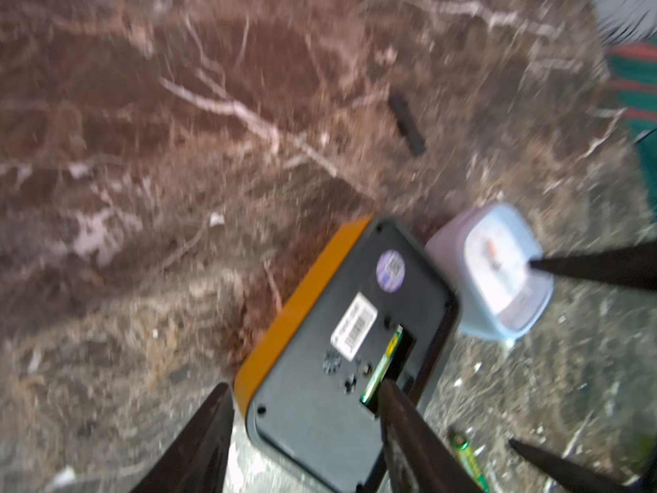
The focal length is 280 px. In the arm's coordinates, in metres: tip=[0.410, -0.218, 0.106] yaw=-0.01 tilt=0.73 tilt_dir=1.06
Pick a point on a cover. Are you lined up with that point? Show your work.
Cover: pixel (407, 123)
Going straight down, the gripper lands at: (252, 349)
Error right in the image: about 0.135 m
Error up in the image: about 0.168 m
Image right, in the arm's axes = (cos(yaw), sin(yaw)) = (cos(-0.01), sin(-0.01)) = (1.000, -0.010)
Image up, in the arm's axes = (-sin(yaw), cos(yaw)) = (0.010, 1.000)
Move = error right * image right + error up * image up = 0.135 * (1.000, -0.010) + 0.168 * (0.010, 1.000) = (0.137, 0.167) m
Target = tip + move = (0.410, -0.218) + (0.137, 0.167) = (0.547, -0.051) m
Length of the move = sqrt(0.137^2 + 0.167^2) = 0.216 m
Lined up (within 0.02 m)? 0.216 >= 0.02, so no
